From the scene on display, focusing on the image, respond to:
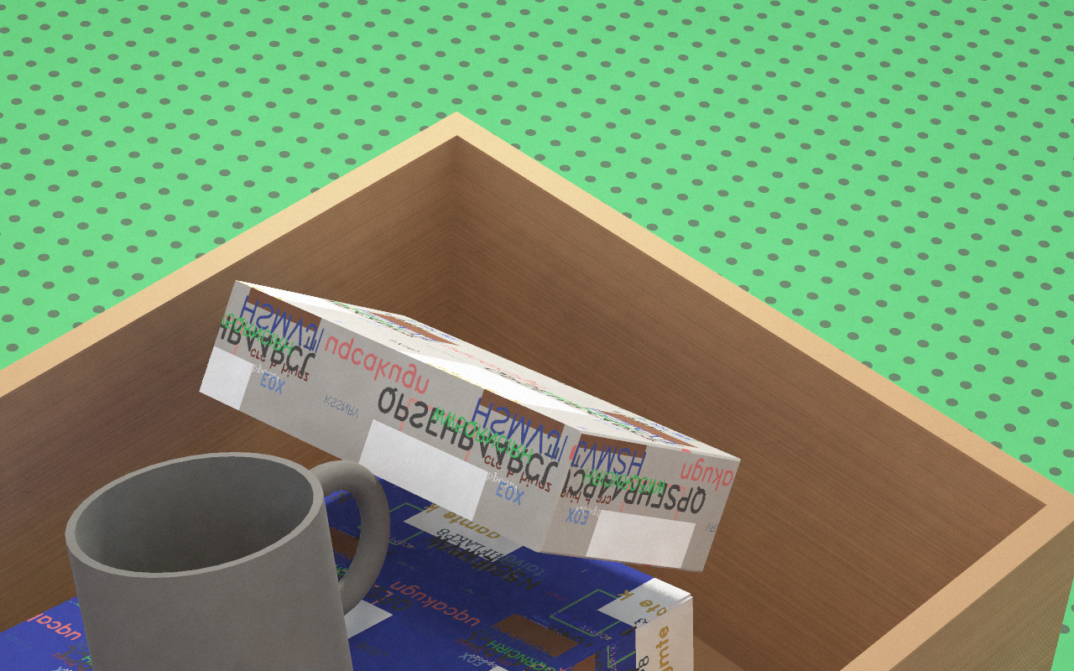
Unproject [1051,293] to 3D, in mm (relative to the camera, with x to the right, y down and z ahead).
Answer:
(233, -19, 1398)

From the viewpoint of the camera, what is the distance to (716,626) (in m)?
1.202

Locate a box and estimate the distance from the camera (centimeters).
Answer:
[471,429], 99.3 centimeters

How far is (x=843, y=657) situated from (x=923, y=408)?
0.417ft

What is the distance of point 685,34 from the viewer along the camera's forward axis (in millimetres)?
1536

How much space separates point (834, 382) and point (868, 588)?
0.284 feet

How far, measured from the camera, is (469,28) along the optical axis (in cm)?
152.8

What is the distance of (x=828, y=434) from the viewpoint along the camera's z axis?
3.619 ft

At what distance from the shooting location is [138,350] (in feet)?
3.586

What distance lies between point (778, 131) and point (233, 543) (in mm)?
541

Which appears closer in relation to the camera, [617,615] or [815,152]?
[617,615]

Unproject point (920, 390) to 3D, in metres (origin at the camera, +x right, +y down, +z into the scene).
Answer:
(0.167, 0.024, 1.341)

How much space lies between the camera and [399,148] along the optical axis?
3.833 feet

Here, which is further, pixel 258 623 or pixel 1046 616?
pixel 1046 616

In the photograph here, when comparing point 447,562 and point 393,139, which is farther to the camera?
point 393,139

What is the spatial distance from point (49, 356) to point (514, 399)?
0.179 m

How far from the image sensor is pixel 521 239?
3.865 feet

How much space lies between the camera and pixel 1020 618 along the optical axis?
3.423 ft
